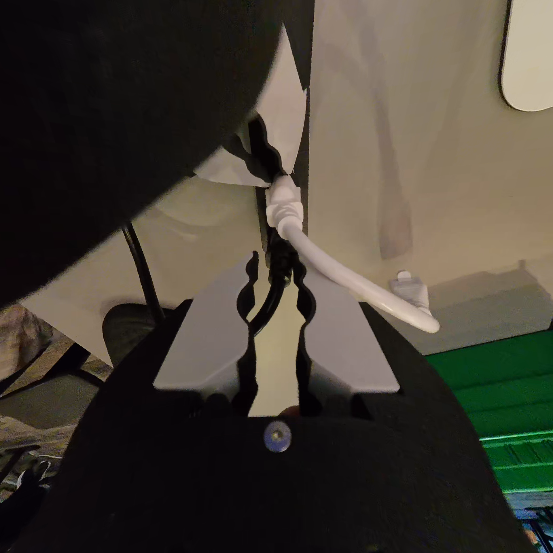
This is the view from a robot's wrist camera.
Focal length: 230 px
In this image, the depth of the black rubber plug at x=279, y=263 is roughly 5.5 in.
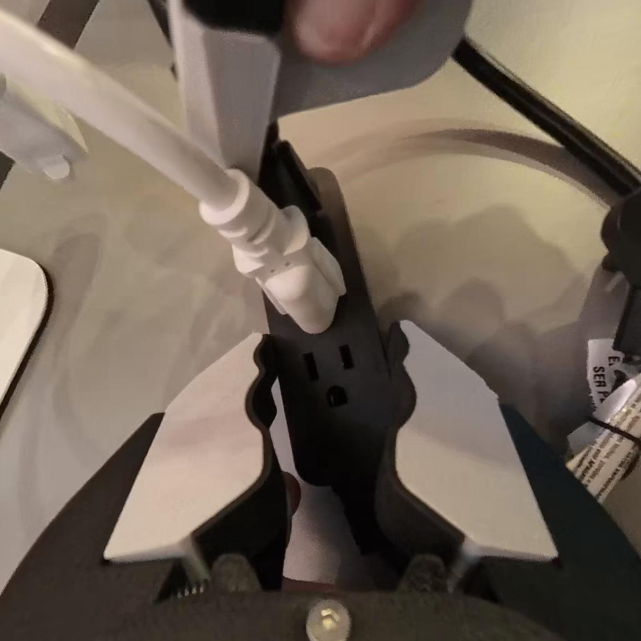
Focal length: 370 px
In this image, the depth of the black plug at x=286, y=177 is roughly 4.8 in.
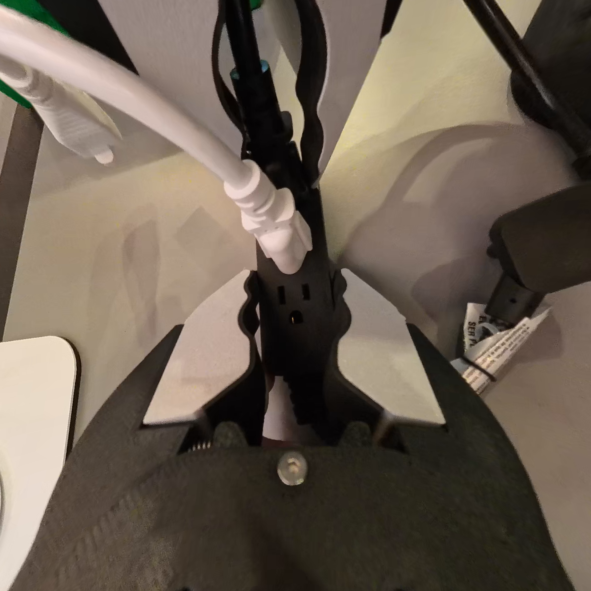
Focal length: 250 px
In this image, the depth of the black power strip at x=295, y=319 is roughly 5.1 in.
